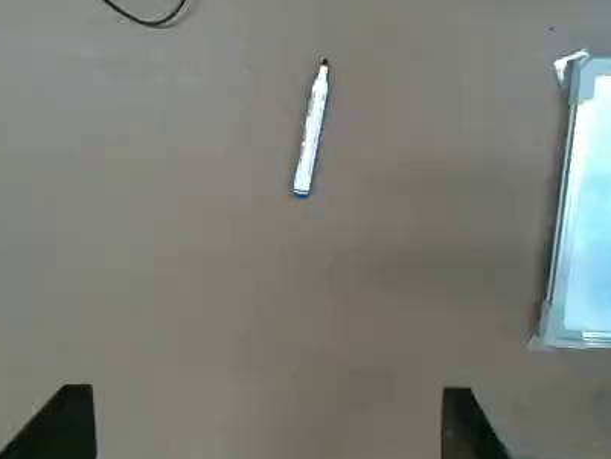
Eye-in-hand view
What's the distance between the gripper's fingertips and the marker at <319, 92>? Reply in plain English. Straight-line range from the fingertips to the marker at <319, 92>: 44.8 cm.
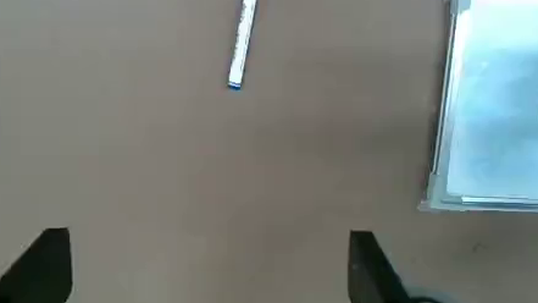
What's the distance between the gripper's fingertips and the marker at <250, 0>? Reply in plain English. Straight-line range from the fingertips to the marker at <250, 0>: 44.2 cm.
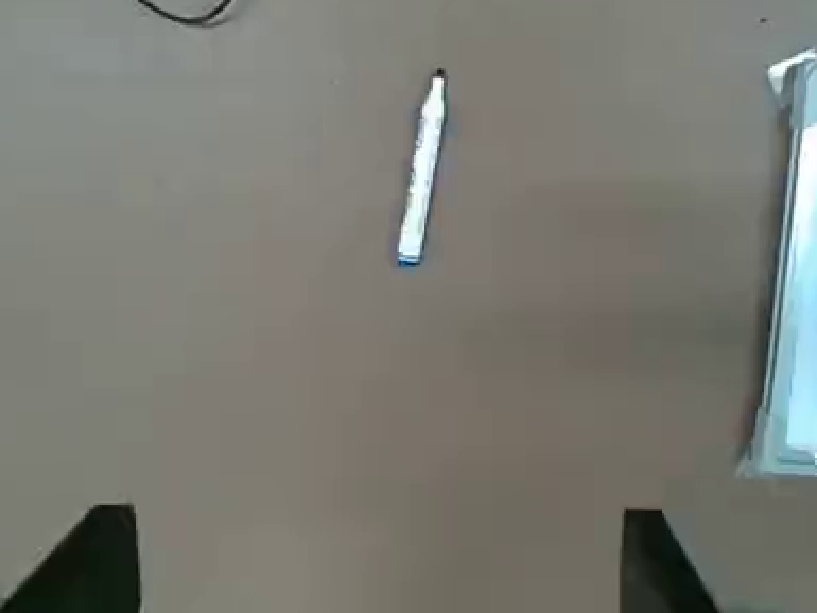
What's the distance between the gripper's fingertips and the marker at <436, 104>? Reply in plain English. Straight-line range from the fingertips to the marker at <436, 104>: 43.1 cm.
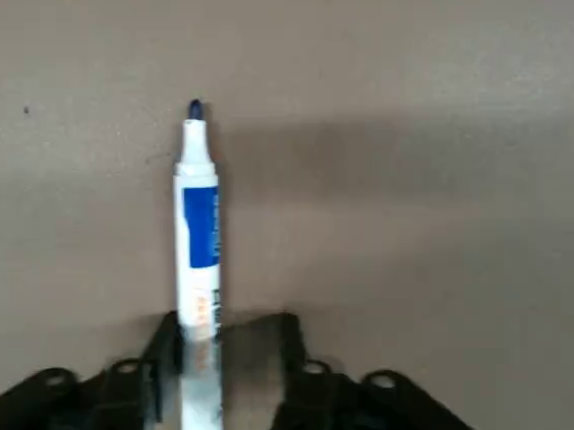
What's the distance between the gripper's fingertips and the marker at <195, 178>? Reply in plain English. Straight-line range from the fingertips to the marker at <195, 178>: 6.6 cm.
